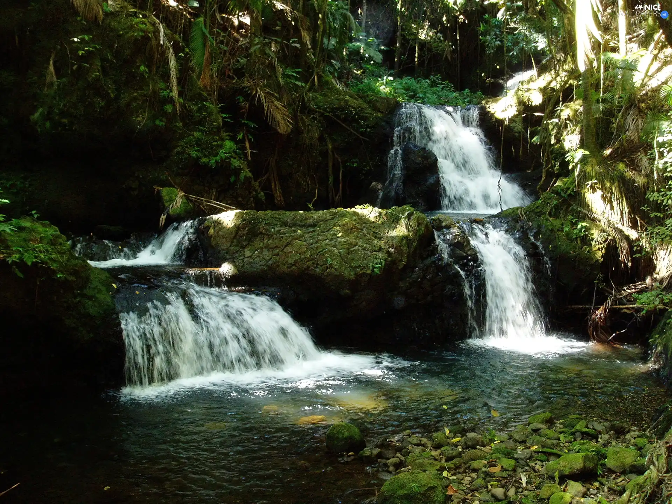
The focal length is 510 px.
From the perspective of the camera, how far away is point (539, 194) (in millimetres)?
11914

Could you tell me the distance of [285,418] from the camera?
5156 mm

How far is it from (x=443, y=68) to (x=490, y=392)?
18231mm

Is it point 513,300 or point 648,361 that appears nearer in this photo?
point 648,361

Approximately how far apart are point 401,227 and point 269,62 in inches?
211

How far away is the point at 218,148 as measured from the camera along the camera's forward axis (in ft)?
35.7

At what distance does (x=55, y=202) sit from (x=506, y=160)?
11281 millimetres

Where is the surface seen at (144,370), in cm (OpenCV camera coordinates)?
(-234, 144, 623)

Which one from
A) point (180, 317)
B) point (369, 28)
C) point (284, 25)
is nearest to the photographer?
point (180, 317)

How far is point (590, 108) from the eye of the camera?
9.38 metres

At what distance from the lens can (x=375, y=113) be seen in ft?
44.7

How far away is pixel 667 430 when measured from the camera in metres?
4.28

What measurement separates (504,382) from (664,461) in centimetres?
323

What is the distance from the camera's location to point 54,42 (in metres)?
9.75

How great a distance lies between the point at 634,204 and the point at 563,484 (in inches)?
268

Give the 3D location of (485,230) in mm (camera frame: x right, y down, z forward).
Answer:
(2795, -410, 9562)

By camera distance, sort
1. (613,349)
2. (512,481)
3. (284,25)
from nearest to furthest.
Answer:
(512,481), (613,349), (284,25)

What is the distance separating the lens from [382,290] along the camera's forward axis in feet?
26.3

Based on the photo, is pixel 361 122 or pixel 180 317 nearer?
pixel 180 317

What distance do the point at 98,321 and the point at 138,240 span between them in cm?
388

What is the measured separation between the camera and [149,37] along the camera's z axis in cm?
1017

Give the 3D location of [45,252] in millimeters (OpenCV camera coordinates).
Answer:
(-3318, 6, 5828)

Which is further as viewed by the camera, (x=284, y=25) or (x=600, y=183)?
(x=284, y=25)
